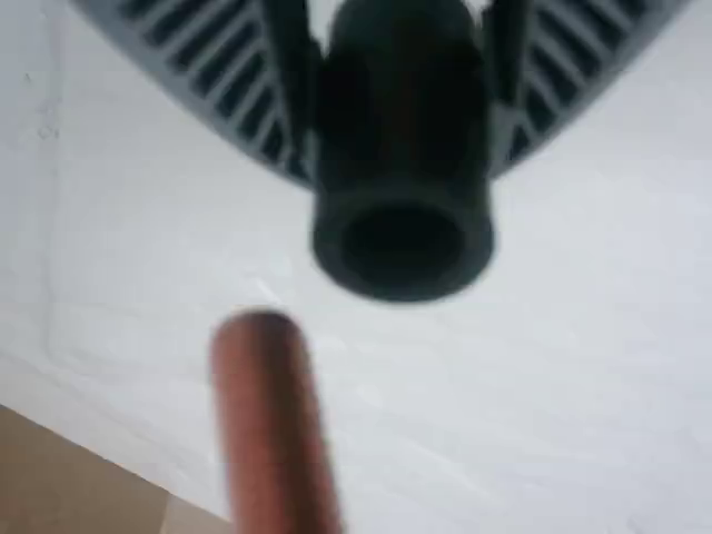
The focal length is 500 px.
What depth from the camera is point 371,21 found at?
0.089 metres

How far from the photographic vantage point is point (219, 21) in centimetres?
6.6

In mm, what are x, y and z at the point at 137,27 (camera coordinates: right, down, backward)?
(-26, -28, -61)

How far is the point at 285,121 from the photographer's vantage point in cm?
8.2

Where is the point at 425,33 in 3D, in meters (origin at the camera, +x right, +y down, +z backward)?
(0.013, -0.038, -0.086)

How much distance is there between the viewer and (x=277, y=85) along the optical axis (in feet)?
0.249

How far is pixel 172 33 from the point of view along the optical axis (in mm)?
63

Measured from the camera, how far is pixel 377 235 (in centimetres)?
9.3

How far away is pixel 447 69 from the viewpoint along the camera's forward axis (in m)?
0.083

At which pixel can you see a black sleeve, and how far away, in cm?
(401, 156), 7.6 cm

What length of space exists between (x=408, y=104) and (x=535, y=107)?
0.019 m

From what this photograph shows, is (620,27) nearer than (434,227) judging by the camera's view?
Yes

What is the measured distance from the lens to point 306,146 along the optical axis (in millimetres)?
91

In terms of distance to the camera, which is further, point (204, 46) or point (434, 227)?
point (434, 227)

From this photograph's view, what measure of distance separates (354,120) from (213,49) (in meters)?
0.024
